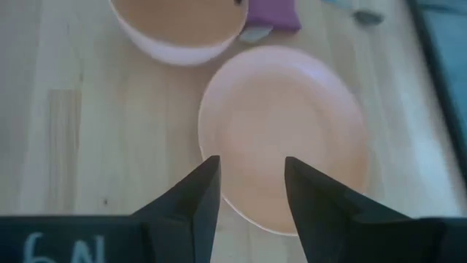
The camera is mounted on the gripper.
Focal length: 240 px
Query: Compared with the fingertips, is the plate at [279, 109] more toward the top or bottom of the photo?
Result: top
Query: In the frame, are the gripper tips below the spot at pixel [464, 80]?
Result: yes
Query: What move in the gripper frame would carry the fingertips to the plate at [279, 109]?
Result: right 6cm, down 4cm and forward 25cm
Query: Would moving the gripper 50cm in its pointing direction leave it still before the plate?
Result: no
